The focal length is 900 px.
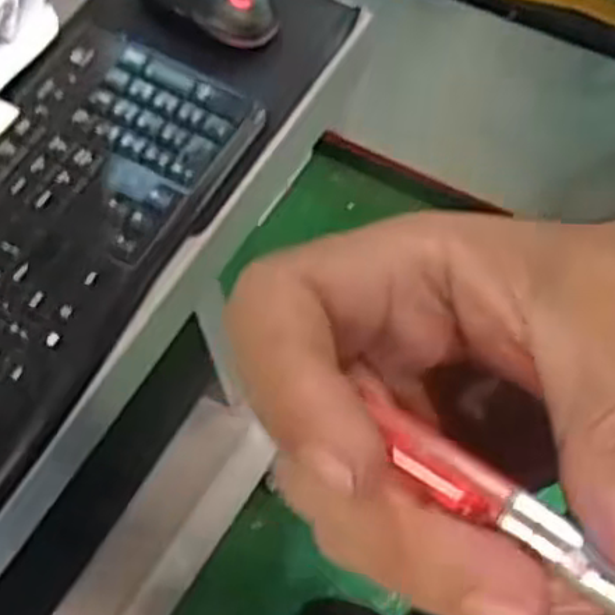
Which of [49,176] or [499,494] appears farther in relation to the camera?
[49,176]

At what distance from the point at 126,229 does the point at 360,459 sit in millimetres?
418

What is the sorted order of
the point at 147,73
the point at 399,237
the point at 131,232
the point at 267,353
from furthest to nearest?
the point at 147,73 → the point at 131,232 → the point at 399,237 → the point at 267,353

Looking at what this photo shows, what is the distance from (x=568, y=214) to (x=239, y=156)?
1.23 m

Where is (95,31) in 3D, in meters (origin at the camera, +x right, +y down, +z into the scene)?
(-0.143, -0.183, 0.623)

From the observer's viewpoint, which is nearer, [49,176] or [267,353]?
[267,353]

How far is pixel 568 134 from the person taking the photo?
1.55 m

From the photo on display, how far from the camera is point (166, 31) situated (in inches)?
25.53

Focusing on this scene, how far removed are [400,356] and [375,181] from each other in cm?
173.3

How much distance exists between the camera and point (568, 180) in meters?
1.64

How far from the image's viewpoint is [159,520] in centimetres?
142.5

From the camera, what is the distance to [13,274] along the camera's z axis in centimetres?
53.4

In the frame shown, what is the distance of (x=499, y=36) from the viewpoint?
139.8 centimetres

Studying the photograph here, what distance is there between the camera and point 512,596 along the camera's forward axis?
0.16m

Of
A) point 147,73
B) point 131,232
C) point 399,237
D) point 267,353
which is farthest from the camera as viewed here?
point 147,73

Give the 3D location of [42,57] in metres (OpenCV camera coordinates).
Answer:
(-0.184, -0.171, 0.640)

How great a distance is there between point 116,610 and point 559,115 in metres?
1.05

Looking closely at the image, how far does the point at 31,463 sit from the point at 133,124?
22.6 centimetres

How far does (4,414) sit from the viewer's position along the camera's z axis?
490 millimetres

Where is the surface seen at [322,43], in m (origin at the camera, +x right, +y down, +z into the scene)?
(0.010, -0.181, 0.651)

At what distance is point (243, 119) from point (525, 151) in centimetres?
112.6

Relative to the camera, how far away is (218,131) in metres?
0.59
